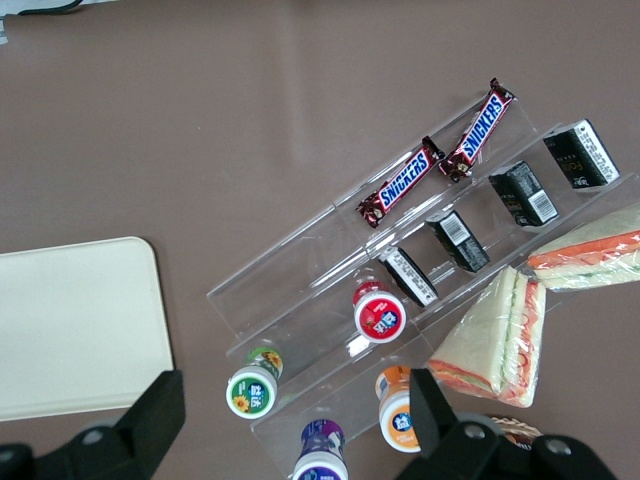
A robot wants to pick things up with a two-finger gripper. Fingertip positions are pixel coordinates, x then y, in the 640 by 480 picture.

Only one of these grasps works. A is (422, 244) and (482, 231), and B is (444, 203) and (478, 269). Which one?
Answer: A

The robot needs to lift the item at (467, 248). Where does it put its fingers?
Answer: [[435, 252], [472, 227]]

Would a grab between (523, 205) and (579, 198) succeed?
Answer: No

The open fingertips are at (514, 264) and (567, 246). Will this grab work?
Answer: No

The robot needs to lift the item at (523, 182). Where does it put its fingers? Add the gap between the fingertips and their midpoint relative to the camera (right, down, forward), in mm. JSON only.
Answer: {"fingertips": [[501, 224], [551, 178]], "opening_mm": 79, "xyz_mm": [239, -47, 453]}

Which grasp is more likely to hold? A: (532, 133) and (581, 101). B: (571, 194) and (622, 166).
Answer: B

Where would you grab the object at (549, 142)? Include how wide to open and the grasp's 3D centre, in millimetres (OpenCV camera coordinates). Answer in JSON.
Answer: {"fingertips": [[551, 167], [610, 140]], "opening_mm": 76, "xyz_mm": [316, -107, 471]}

